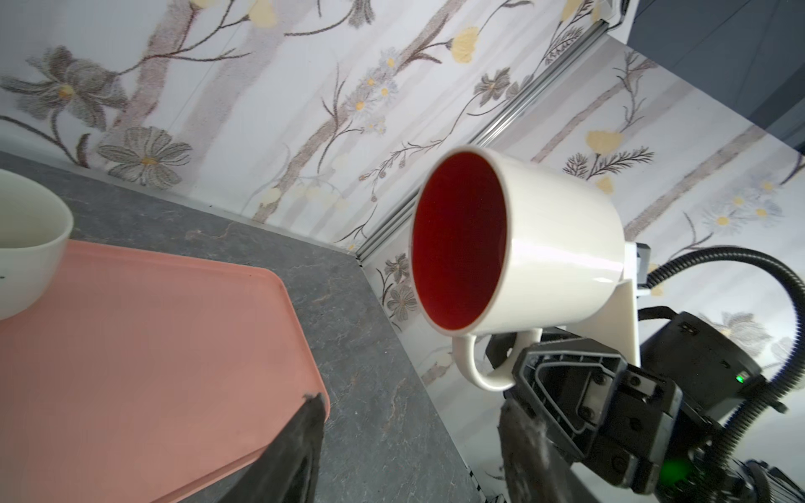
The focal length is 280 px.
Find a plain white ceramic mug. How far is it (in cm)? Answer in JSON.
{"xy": [515, 255], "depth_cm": 10.8}
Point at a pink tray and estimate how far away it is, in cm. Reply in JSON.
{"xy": [157, 365], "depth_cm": 29.9}
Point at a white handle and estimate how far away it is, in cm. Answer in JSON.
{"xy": [499, 379], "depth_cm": 15.7}
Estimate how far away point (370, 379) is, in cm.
57.4
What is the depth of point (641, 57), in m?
0.738
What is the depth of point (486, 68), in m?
0.702
